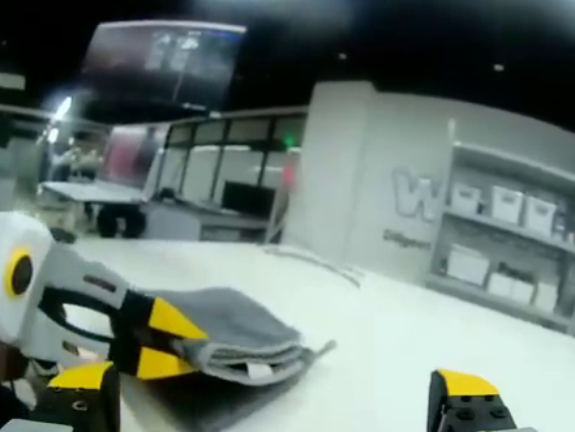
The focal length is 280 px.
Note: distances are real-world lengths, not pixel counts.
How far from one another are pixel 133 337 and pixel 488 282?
8.681 ft

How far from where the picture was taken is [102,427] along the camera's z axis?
53mm

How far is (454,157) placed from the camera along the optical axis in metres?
2.226

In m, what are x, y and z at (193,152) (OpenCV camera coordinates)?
(-1.726, -1.226, 4.901)

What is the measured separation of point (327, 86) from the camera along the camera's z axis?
119.80 inches

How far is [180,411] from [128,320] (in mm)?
96

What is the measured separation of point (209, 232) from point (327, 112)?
6.112 ft

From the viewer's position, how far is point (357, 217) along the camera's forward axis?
2.926 m

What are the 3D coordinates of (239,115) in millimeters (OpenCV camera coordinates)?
(-770, -1680, 4358)

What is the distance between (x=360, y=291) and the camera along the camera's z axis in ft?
2.554

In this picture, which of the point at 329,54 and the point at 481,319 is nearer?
the point at 481,319

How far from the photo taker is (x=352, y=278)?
3.039 ft

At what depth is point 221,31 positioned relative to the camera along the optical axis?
785 mm

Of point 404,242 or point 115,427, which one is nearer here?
point 115,427

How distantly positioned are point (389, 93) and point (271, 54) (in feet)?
4.851

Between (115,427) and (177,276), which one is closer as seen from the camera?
(115,427)

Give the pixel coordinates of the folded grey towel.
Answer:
[230,336]

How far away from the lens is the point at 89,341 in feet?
0.437
